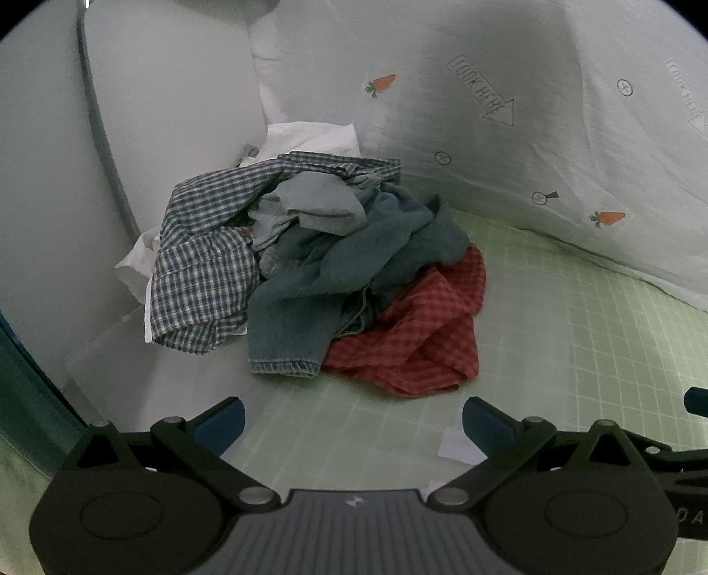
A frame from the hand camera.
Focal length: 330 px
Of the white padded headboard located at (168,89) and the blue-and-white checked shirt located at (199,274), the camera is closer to the blue-and-white checked shirt.
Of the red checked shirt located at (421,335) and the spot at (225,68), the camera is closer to the red checked shirt located at (421,335).
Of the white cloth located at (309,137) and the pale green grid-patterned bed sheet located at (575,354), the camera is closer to the pale green grid-patterned bed sheet.
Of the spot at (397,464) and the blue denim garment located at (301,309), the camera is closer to the spot at (397,464).
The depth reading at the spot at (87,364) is 40 centimetres.
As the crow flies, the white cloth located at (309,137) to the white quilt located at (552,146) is 42 centimetres.
